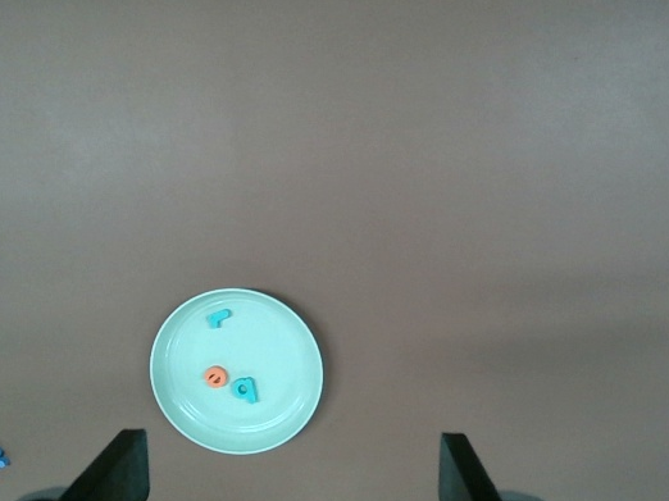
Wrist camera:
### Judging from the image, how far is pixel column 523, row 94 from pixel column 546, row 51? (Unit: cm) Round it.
5 centimeters

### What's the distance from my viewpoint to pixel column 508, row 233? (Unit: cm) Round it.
56 centimeters

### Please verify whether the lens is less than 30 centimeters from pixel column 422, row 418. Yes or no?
no

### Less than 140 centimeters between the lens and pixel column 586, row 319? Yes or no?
yes

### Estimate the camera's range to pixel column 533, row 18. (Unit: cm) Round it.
53 centimeters

